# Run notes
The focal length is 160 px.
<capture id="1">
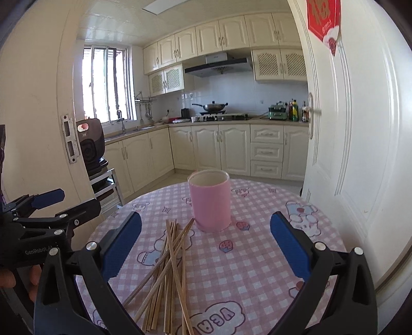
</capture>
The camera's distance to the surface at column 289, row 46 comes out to 1.3 m.
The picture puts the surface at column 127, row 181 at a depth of 1.7 m.
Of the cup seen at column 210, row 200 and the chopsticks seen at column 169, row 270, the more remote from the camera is the cup.
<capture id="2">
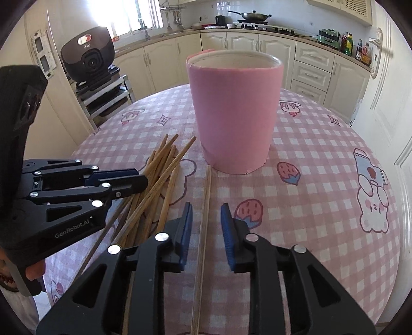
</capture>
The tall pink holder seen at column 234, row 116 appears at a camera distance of 0.1 m.
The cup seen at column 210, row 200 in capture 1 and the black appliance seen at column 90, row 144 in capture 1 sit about 0.8 m from each other.
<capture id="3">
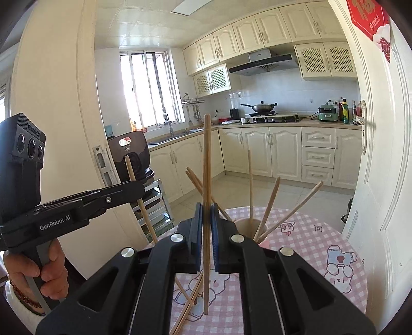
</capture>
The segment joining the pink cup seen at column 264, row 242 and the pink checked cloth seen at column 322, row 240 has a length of 0.2 m.
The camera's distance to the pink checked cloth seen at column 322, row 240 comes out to 0.3 m.
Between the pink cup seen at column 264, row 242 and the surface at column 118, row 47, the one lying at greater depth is the surface at column 118, row 47.
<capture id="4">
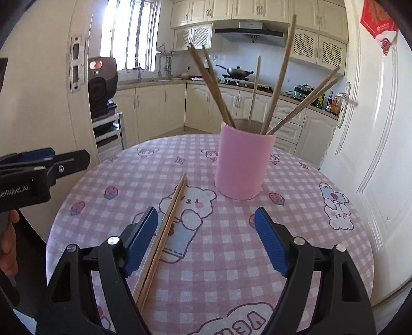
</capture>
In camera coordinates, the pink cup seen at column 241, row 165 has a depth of 0.2 m.
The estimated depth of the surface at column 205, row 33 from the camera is 1.7 m.
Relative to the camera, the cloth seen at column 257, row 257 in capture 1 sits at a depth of 0.2 m.
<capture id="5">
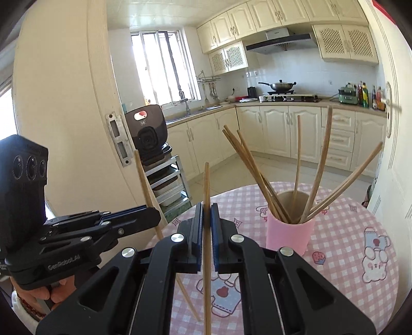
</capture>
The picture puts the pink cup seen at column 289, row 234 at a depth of 0.2 m.
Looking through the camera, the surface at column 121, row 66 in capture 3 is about 1.7 m away.
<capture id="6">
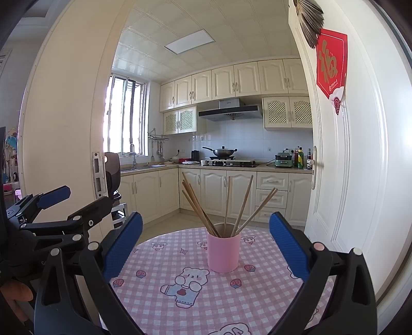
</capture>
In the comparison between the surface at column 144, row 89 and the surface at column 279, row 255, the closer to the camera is the surface at column 279, row 255.
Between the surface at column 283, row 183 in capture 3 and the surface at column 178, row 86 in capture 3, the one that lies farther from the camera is the surface at column 178, row 86 in capture 3.
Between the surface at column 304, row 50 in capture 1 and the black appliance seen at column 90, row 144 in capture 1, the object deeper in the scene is the black appliance seen at column 90, row 144 in capture 1.
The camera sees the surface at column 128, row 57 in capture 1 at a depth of 2.0 m.
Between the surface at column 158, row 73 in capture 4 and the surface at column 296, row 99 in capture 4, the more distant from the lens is the surface at column 158, row 73 in capture 4.
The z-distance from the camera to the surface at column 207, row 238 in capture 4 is 0.2 m.
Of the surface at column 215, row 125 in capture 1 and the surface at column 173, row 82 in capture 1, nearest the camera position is the surface at column 215, row 125 in capture 1.
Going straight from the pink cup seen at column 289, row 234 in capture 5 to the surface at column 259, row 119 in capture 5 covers 2.0 m.
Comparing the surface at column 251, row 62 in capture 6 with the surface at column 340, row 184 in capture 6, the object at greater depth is the surface at column 251, row 62 in capture 6.
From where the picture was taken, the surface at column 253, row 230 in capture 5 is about 0.3 m away.
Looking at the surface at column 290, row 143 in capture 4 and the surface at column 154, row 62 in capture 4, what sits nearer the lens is the surface at column 290, row 143 in capture 4.
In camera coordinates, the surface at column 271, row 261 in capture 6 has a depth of 0.3 m.
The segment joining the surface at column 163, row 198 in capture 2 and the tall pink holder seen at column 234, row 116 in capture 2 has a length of 0.1 m.
